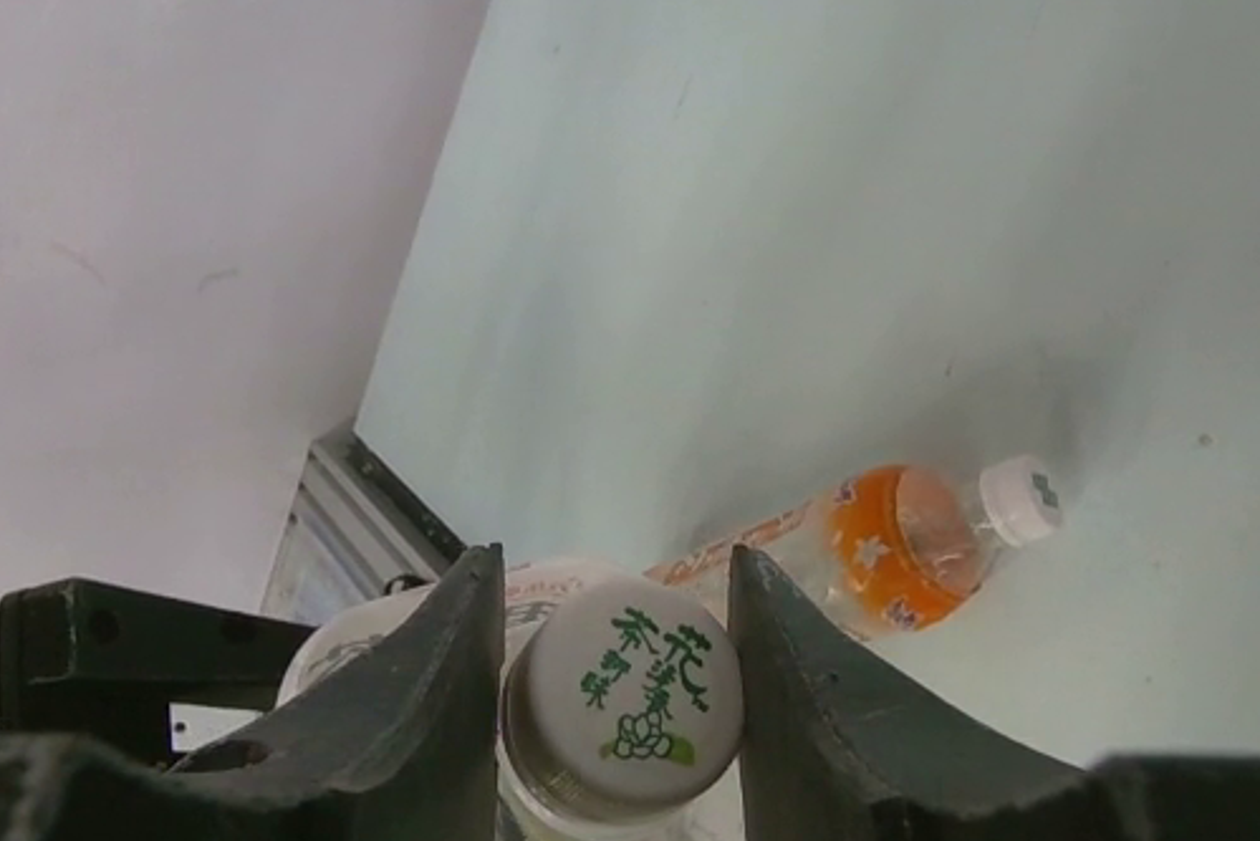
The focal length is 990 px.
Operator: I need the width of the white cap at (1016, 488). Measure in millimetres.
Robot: It's about 27 millimetres across.
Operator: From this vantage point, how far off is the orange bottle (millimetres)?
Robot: The depth is 365 millimetres.
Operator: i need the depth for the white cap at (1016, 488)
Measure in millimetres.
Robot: 348 millimetres.
